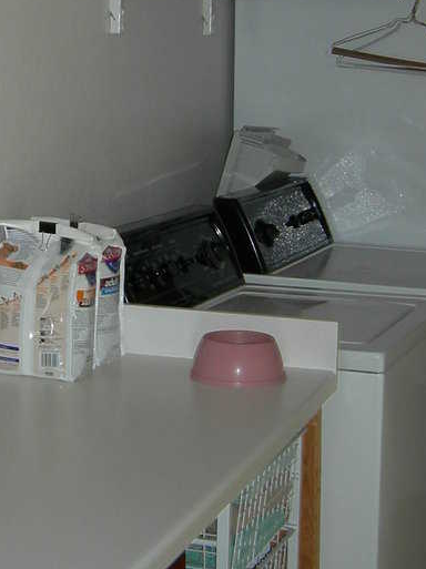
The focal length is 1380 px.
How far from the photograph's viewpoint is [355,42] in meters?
3.81

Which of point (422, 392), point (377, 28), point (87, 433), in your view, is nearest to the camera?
point (87, 433)

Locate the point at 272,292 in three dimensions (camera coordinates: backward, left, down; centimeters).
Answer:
(-316, -13, 2)

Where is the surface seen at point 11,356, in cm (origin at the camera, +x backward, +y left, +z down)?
(-238, 35, 12)

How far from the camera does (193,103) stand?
12.2 ft

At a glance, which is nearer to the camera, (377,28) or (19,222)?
(19,222)

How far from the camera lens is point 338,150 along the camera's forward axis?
3.85m

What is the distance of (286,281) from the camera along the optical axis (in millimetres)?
3241

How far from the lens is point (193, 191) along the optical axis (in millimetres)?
3724

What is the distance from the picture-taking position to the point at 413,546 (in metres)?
2.95

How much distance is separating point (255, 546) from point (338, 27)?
1889mm

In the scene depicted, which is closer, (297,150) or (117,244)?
(117,244)

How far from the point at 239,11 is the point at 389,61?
0.49 m

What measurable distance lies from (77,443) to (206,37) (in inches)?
79.2

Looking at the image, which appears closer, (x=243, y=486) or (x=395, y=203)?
(x=243, y=486)

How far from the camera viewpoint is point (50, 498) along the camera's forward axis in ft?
5.75

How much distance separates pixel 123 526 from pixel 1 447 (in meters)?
0.36

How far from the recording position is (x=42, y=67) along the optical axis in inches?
106

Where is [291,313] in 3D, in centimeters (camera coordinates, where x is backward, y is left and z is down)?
(-282, -16, 6)

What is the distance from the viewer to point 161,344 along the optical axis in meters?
2.58

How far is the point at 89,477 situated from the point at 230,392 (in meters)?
0.53

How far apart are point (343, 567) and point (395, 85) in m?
1.56

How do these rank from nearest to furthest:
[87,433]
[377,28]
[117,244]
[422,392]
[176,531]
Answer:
[176,531]
[87,433]
[117,244]
[422,392]
[377,28]
